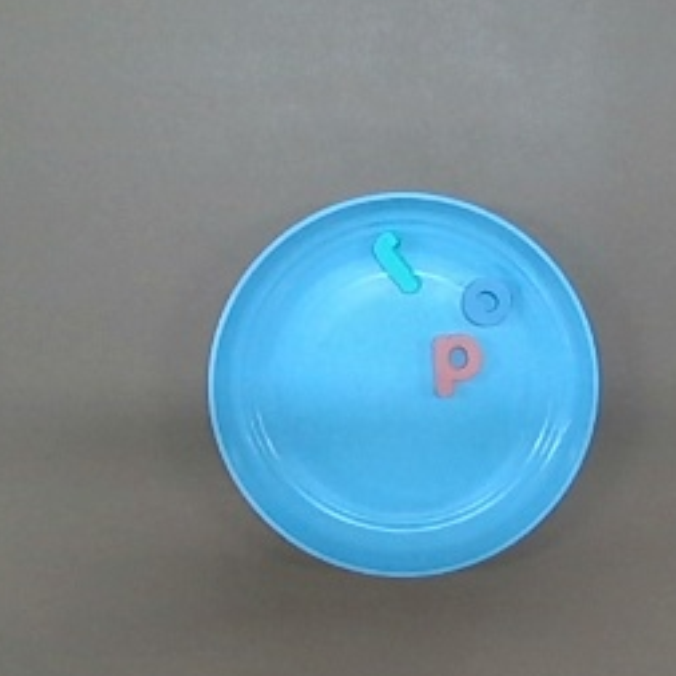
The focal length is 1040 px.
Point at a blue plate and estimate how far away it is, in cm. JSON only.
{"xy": [404, 354], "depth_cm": 54.1}
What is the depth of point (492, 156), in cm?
53.2
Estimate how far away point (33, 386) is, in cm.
54.8
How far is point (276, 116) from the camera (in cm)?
52.7
